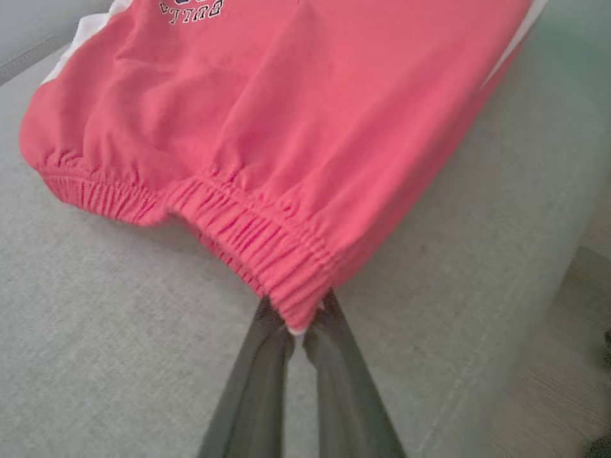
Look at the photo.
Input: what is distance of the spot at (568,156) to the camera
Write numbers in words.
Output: two hundred millimetres
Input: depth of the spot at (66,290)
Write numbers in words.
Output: one hundred forty-eight millimetres
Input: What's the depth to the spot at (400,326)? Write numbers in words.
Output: one hundred forty-seven millimetres
